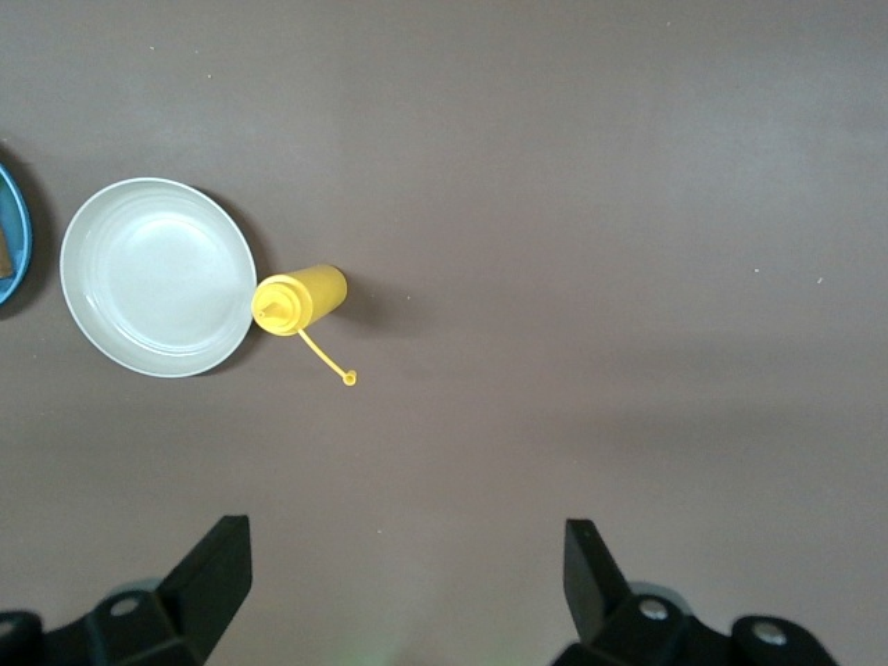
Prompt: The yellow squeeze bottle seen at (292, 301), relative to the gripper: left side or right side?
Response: Left

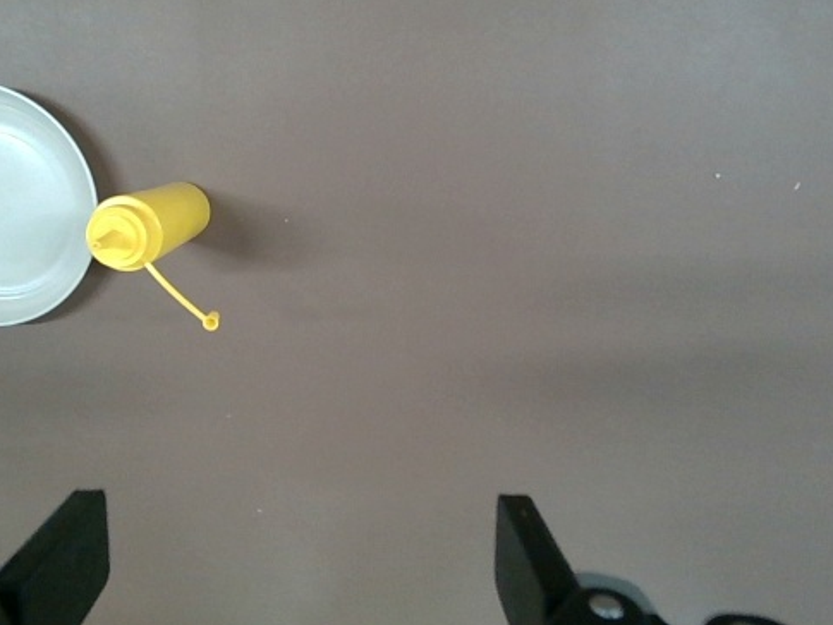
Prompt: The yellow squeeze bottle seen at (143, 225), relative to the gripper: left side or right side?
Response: Left

